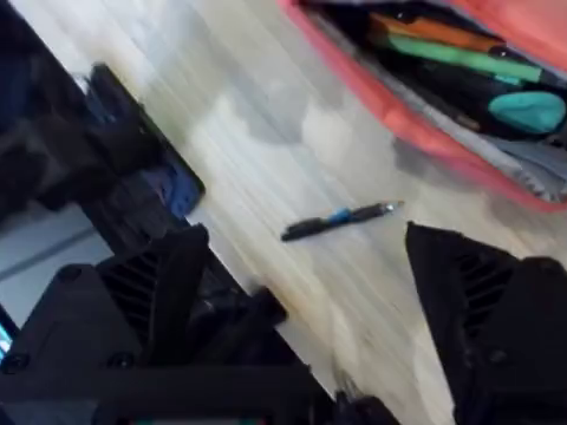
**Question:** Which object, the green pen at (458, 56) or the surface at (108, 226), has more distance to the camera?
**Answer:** The surface at (108, 226) is farther.

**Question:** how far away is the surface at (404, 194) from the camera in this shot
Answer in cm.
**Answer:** It's about 35.9cm away.

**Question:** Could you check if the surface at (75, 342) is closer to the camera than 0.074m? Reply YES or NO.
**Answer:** NO

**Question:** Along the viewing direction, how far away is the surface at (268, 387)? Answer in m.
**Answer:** About 0.097m.

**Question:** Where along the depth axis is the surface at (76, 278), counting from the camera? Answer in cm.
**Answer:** Approximately 14.0cm.

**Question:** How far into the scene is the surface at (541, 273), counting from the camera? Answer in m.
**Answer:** Depth: 0.130m.

